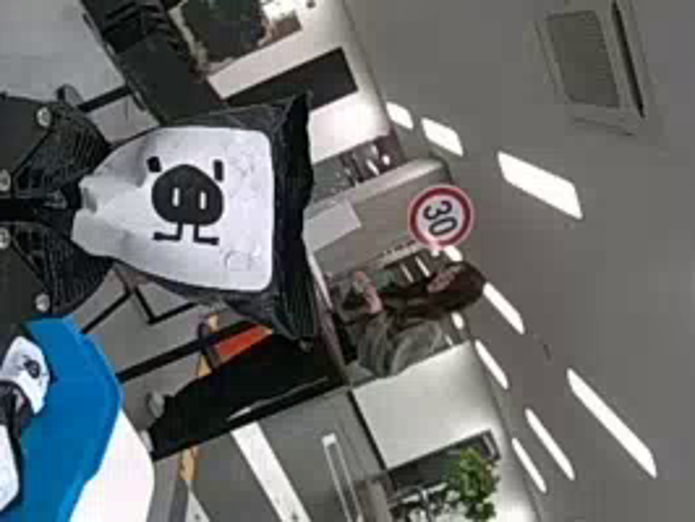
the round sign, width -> Around 44 cm.
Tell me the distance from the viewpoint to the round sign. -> Around 388 cm.
